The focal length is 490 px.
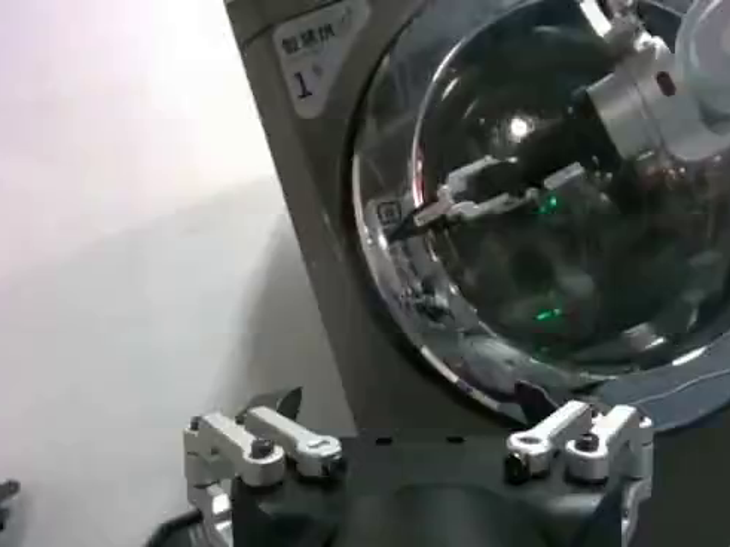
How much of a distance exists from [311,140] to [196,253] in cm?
98.4

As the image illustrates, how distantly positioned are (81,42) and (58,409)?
1165 mm

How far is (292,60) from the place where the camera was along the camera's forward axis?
620 mm

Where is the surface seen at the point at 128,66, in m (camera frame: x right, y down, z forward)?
(-0.765, -0.672, 1.633)

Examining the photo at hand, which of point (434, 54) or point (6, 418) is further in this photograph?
point (6, 418)

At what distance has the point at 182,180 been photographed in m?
1.549

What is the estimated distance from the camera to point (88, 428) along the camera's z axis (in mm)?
1389

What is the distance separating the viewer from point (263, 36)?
0.631 meters

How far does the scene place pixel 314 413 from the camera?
140.1 centimetres

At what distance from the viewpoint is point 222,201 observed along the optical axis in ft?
5.032

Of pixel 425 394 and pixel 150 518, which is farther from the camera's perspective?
pixel 150 518

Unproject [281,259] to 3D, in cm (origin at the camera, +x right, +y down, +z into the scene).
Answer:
(-24.9, -4.2, 150.0)

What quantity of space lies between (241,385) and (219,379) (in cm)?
6.6

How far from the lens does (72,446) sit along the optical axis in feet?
4.521

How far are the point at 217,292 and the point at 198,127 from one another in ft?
1.767

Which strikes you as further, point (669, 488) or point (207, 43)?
point (207, 43)

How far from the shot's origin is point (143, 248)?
150.3 cm

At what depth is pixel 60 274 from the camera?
1487mm

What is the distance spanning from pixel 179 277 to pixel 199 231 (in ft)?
0.497

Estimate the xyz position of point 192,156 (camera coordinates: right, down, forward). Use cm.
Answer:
(-53.7, -36.4, 156.5)

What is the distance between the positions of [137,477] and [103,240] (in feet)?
2.279
